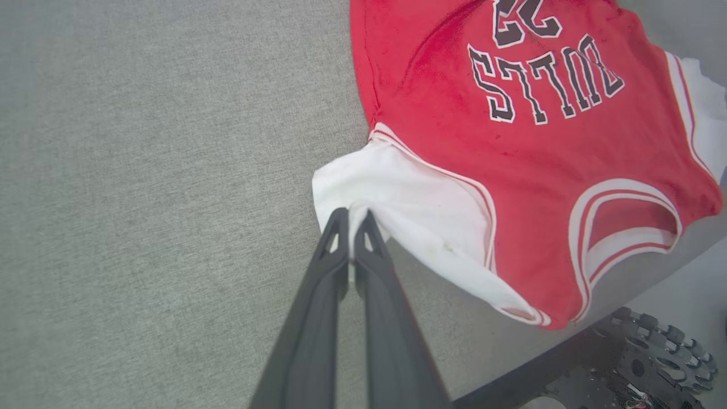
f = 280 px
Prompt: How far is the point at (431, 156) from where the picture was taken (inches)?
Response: 8

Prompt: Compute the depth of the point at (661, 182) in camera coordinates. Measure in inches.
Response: 9

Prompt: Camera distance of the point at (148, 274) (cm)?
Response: 16

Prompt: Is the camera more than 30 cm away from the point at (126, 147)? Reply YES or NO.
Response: NO

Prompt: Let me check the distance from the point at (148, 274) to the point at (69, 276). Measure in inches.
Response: 2

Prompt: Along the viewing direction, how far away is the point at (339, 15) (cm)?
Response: 23

